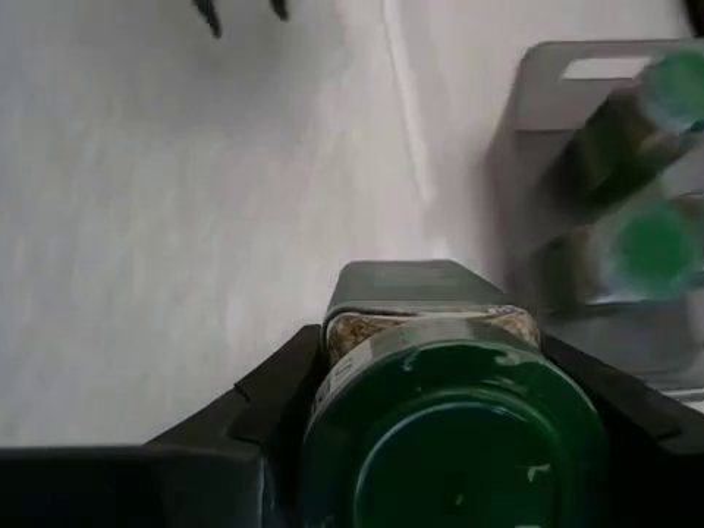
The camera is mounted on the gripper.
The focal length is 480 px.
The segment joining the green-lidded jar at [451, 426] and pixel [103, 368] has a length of 27 cm.
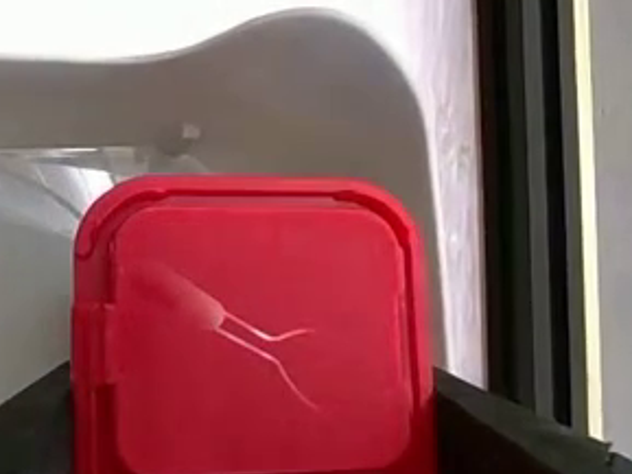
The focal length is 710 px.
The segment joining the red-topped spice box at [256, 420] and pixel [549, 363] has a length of 17 cm.
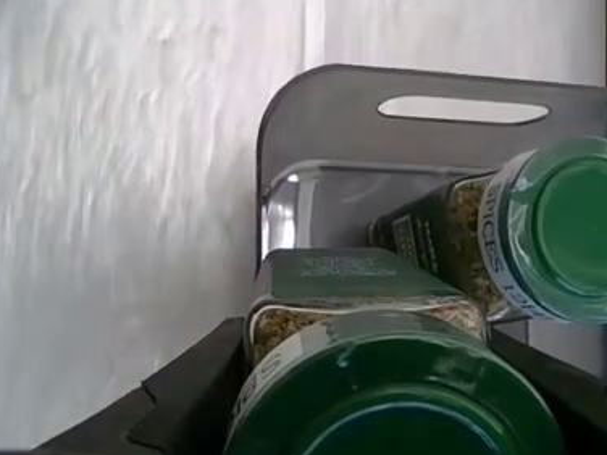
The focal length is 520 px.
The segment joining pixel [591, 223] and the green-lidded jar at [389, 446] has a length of 6 cm.
